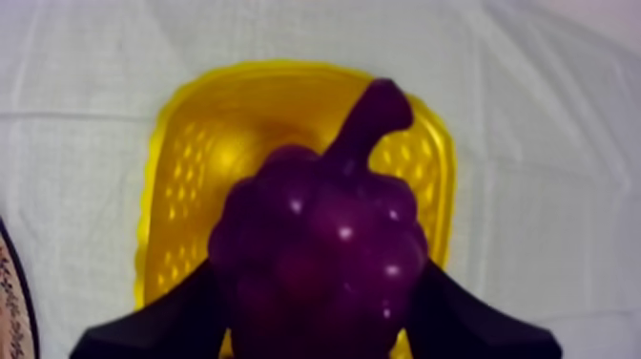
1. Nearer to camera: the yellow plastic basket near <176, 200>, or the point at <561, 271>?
The yellow plastic basket near <176, 200>.
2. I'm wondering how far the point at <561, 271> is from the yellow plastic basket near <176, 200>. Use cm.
38.9 centimeters.
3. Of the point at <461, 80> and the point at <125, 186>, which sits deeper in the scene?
The point at <461, 80>.
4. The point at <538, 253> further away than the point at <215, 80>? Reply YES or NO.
YES.
